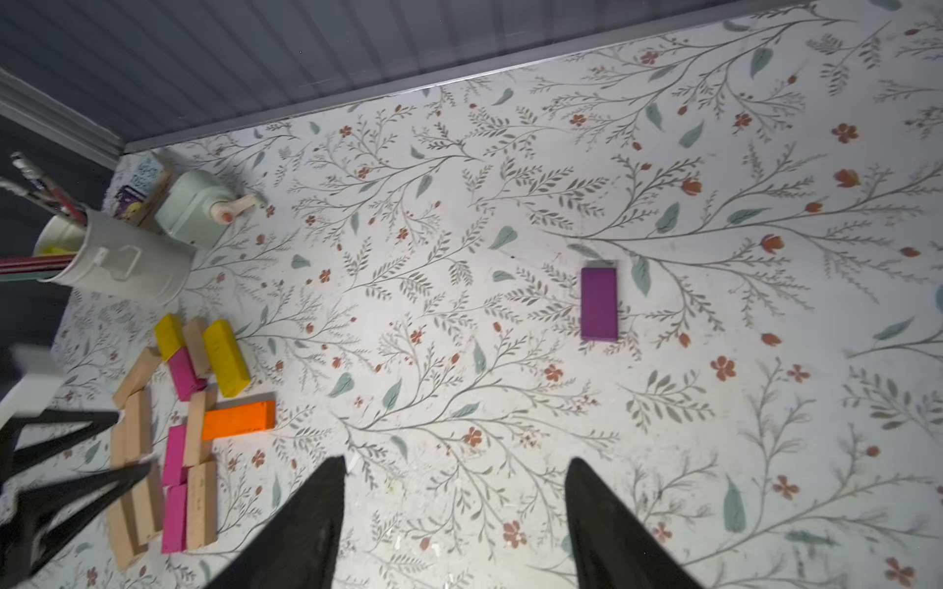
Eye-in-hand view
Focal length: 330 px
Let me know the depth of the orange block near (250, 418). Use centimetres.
36.5 cm
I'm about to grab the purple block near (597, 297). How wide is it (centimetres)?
2.9 cm
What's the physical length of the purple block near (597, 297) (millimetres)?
60 mm
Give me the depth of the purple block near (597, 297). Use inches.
11.4 in
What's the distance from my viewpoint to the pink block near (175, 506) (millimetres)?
364 mm
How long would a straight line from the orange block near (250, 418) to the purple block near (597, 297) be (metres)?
0.380 m
